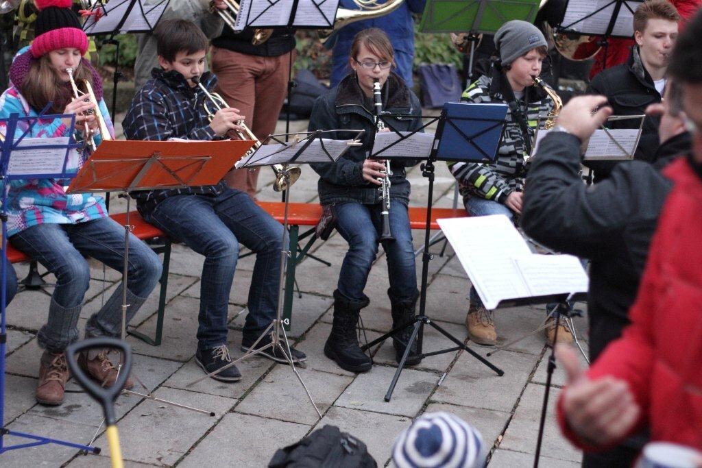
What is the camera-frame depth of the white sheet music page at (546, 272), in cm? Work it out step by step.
Edge pixels: (520, 275), (586, 273)
Physical span parallel to the image plane ≈ 23.8 cm
Apparent span = √((586 - 520)² + (275 - 273)²) = 66 px
Focal length ≈ 880 px
Distance = focal length · physical span / apparent span = 880 · 23.8 / 66 = 317.3 cm
